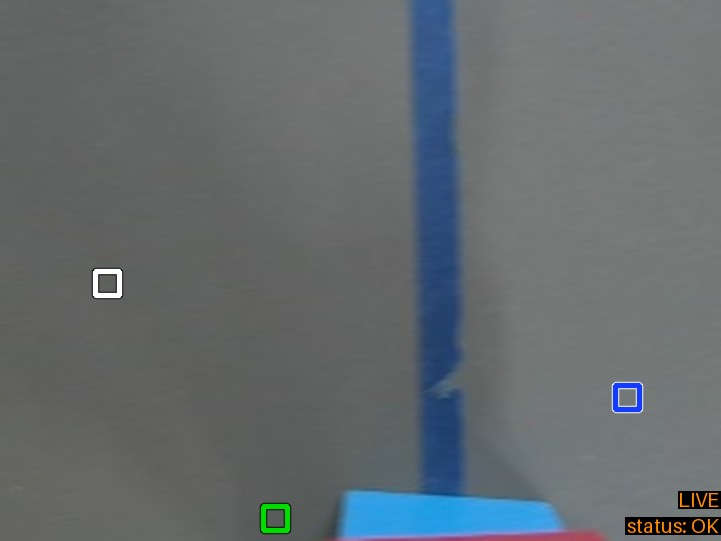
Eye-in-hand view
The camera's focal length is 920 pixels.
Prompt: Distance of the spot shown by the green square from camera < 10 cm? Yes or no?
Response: No.

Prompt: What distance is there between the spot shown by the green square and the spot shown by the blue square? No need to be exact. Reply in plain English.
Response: Roughly 9 cm.

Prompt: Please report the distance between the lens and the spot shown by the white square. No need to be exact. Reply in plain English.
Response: I'd say 21 cm.

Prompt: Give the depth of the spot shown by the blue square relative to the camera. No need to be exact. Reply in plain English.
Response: 21 cm.

